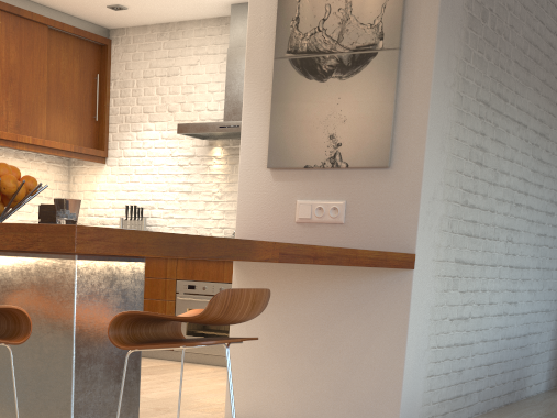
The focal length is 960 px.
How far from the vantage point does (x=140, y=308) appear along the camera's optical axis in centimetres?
333

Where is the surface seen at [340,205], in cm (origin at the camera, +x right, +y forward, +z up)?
(30, 491, 1)

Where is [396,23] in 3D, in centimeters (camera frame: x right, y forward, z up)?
(53, 484, 81)

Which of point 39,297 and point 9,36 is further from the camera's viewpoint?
point 9,36

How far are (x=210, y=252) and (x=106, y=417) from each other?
661mm

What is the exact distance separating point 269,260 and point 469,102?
7.06 feet

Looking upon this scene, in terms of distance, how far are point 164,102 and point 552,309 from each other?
148 inches

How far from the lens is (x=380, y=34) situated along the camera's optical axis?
4.87 m

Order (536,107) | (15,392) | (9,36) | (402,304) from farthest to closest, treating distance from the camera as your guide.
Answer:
(9,36), (536,107), (402,304), (15,392)

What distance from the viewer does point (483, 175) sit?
555 cm

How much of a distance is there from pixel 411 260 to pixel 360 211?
1.23ft

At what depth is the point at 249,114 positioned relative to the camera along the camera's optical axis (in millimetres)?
5204

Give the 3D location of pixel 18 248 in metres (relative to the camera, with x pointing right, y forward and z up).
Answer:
(-0.71, 2.61, -0.10)

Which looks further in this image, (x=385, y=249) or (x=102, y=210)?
(x=102, y=210)

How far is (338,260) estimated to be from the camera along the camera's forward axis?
3.96 meters

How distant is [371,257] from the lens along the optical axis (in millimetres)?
4253

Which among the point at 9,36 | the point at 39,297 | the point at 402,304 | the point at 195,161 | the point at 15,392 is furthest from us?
the point at 195,161

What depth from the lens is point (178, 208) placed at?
8659 millimetres

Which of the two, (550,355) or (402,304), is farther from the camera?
(550,355)

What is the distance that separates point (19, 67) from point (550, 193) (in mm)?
4227

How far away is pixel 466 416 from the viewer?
5622mm

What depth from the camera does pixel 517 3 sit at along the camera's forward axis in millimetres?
5838

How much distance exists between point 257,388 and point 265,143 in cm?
125
